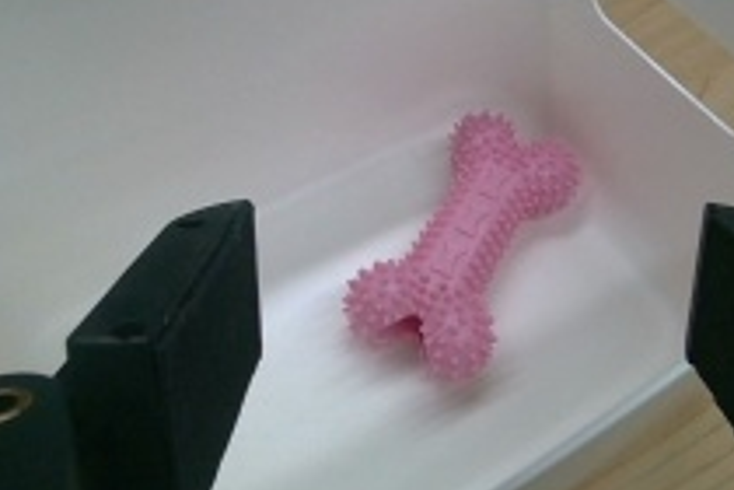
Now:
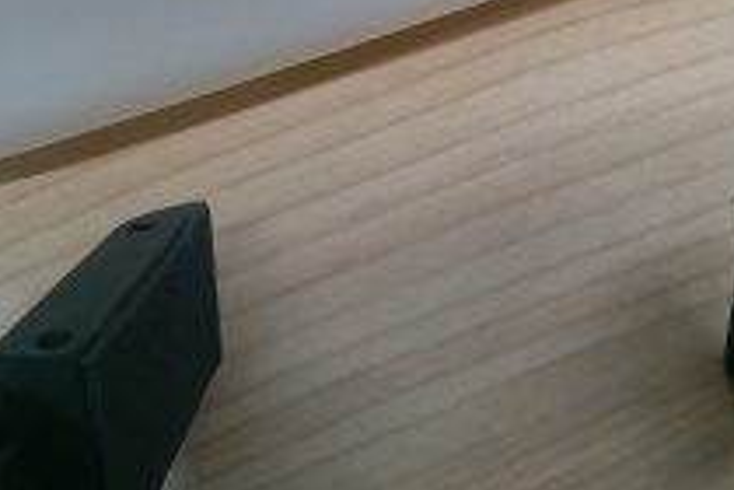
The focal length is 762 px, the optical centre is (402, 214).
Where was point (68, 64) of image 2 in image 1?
out of view
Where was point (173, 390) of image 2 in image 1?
on the gripper
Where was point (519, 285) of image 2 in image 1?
out of view
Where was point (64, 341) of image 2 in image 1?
on the gripper
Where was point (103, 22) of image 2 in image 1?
out of view
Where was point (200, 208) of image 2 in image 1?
on the gripper
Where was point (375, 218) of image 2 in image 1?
out of view
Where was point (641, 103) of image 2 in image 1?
out of view
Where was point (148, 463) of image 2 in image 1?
on the gripper
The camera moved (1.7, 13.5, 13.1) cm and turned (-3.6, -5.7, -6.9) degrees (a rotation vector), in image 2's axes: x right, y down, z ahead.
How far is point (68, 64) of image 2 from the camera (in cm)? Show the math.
Same point in image 1: out of view, so can't triangulate
Depth ~ 10.0 cm
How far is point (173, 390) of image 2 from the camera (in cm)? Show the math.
Same point in image 1: it moves with the camera, so can't triangulate
Depth ~ 7.8 cm
